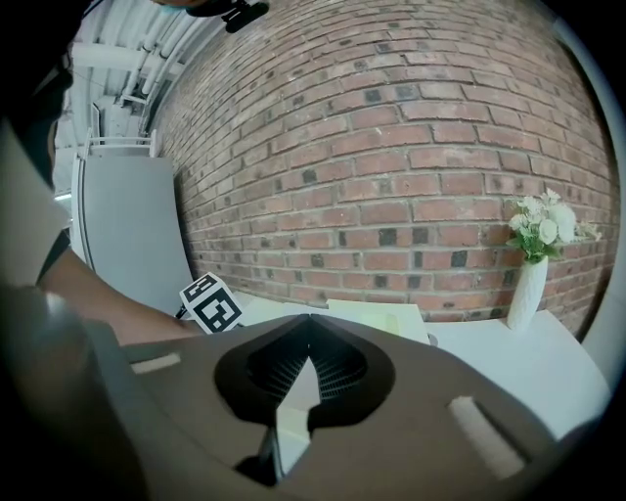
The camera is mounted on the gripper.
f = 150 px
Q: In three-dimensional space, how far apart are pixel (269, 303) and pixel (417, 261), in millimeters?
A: about 486mm
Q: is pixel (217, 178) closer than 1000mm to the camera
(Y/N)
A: Y
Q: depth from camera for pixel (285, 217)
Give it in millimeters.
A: about 430mm
